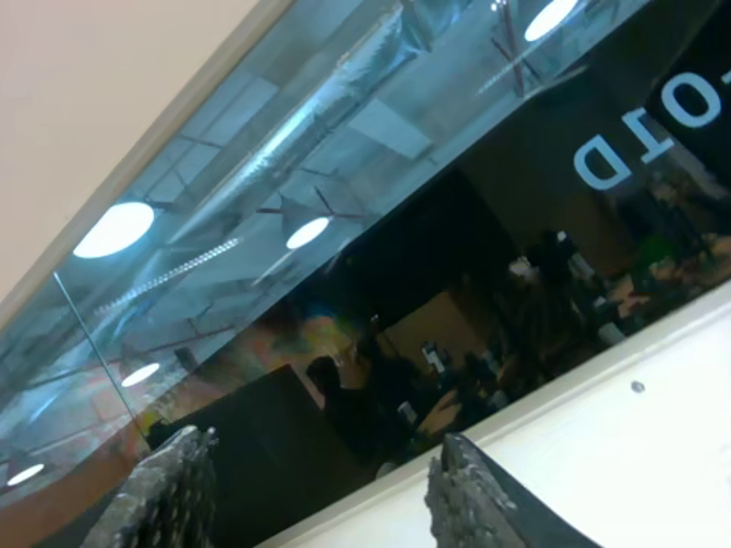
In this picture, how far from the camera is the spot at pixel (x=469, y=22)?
Approx. 0.900 meters
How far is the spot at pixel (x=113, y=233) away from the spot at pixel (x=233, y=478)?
Approx. 0.657 meters
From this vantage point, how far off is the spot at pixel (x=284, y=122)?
Approx. 1.043 meters
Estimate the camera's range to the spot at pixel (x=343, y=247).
Approx. 1.028 meters
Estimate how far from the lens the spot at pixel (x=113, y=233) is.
Approx. 1.148 meters
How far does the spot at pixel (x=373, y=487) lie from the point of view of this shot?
Approx. 1.017 meters
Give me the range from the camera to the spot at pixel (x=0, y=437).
Approx. 1.408 meters
